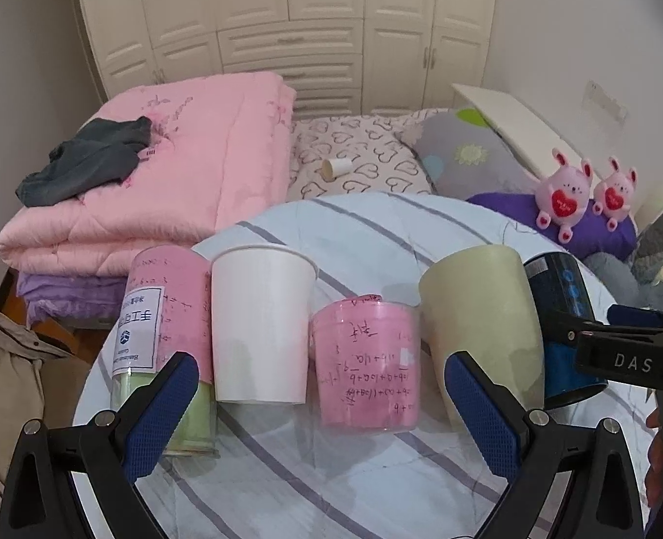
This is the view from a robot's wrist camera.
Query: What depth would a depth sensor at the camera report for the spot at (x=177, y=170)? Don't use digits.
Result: Six hundred twenty-one millimetres.
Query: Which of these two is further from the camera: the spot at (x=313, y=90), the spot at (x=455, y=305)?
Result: The spot at (x=313, y=90).
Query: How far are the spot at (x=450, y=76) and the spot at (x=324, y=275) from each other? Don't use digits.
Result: One thousand eight hundred sixty-six millimetres.
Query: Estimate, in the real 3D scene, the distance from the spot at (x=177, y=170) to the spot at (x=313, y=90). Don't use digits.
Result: One thousand two hundred thirty-three millimetres.
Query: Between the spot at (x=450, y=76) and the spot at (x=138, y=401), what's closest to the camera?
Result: The spot at (x=138, y=401).
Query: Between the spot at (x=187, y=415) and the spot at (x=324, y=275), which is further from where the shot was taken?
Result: The spot at (x=324, y=275).
